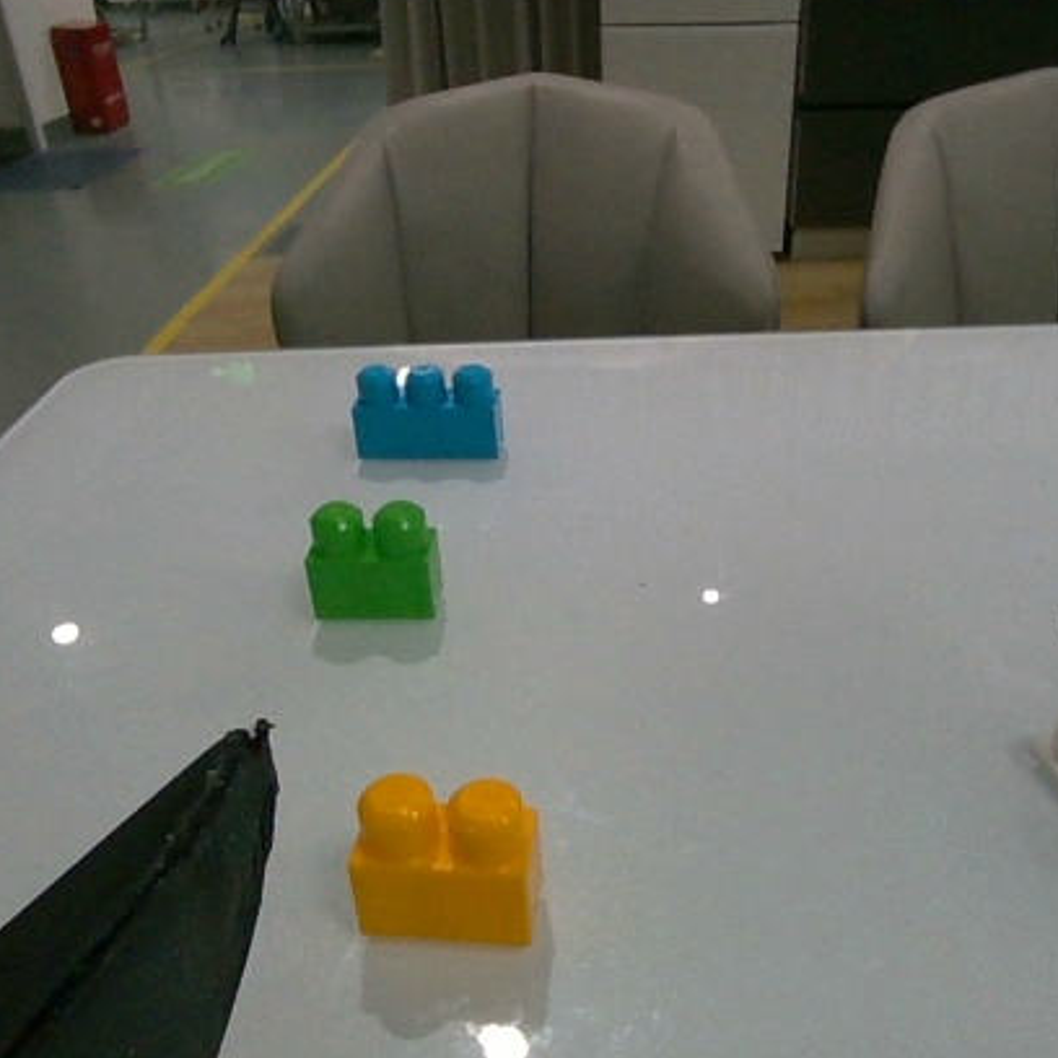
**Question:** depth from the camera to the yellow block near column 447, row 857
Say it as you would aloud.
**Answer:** fourteen inches

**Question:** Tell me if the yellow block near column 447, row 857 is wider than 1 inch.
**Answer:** yep

